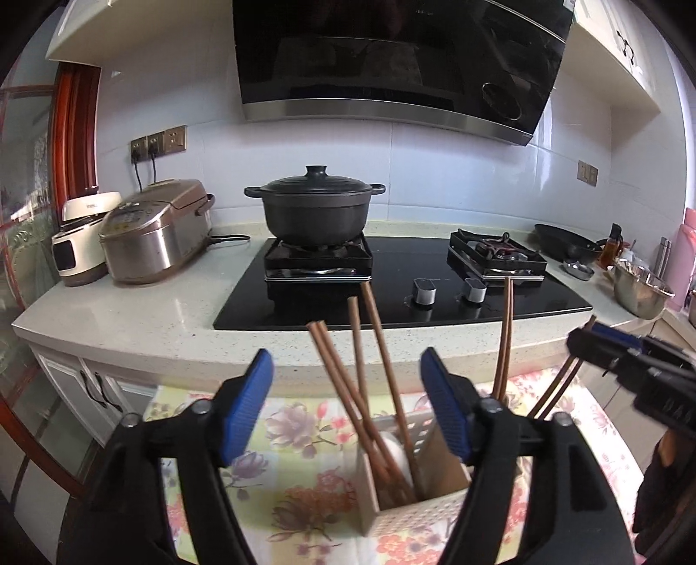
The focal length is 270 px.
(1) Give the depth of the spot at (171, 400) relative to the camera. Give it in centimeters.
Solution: 34.7 centimeters
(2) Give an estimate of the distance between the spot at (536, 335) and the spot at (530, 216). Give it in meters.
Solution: 0.747 meters
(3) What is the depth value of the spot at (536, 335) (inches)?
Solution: 14.5 inches
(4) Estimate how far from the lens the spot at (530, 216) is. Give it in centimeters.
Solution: 87.1 centimeters
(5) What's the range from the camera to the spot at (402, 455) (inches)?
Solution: 7.5 inches
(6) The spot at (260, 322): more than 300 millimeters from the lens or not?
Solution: Yes
